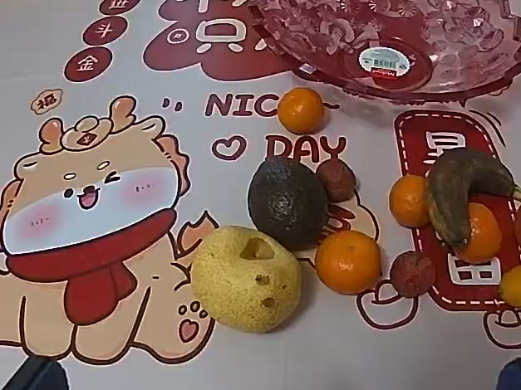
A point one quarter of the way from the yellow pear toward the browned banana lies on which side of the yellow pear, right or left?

Right

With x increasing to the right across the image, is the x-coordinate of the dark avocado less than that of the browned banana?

Yes

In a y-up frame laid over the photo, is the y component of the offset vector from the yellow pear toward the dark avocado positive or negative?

Positive

